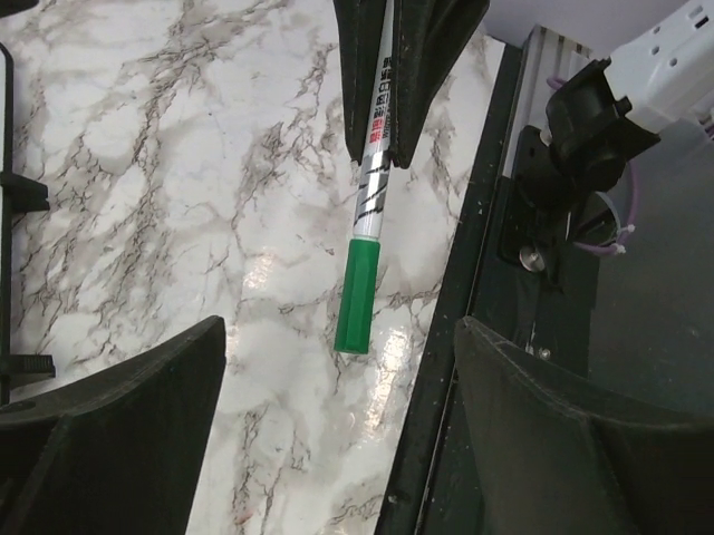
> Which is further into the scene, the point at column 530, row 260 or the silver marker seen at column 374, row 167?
point at column 530, row 260
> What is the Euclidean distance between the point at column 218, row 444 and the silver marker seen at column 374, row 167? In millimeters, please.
252
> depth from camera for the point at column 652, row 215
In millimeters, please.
520
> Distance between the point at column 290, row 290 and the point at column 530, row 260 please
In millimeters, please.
243
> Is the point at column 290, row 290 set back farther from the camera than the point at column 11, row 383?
yes
